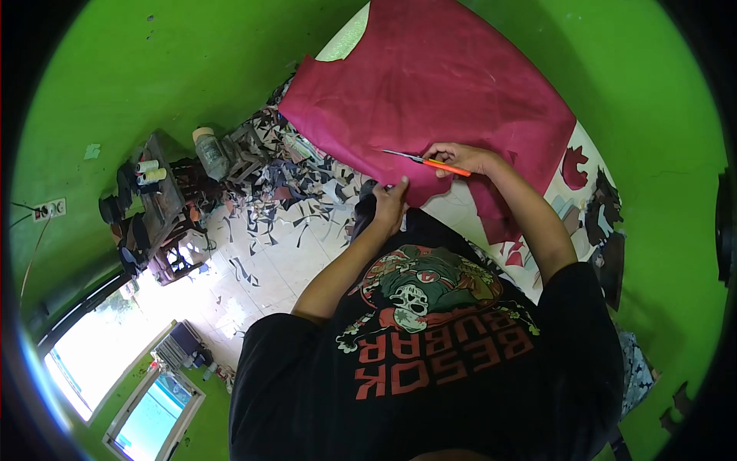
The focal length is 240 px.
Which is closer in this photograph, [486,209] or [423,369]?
[423,369]

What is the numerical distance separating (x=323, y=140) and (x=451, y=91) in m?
0.368

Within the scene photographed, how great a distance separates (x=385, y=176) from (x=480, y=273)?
1.093 ft

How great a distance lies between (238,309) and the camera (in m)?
1.685

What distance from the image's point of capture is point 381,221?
0.500 metres

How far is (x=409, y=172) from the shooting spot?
1.802 ft

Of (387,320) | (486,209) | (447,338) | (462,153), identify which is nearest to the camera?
(447,338)

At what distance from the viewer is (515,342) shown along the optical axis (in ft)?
0.614

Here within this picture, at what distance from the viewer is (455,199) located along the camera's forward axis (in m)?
0.622

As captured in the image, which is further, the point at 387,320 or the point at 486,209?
the point at 486,209

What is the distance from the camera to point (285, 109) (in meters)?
0.564

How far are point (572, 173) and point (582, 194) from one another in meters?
0.092

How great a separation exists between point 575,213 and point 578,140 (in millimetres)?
257

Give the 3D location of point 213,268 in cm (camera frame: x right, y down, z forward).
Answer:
(-130.6, 33.3, 158.1)

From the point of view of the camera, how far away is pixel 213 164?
830 mm

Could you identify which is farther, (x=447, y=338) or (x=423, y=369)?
(x=447, y=338)

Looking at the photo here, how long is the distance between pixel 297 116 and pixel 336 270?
0.428 m

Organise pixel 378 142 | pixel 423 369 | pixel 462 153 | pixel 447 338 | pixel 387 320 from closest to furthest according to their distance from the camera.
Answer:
1. pixel 423 369
2. pixel 447 338
3. pixel 387 320
4. pixel 462 153
5. pixel 378 142

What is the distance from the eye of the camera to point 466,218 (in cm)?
63.4

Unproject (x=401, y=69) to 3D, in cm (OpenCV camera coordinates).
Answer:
(7.3, -42.5, 52.9)

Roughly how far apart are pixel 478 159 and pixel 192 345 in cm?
288.4

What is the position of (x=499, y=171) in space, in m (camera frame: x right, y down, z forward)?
(0.245, -0.112, 0.409)

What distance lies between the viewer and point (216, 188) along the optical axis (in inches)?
47.23
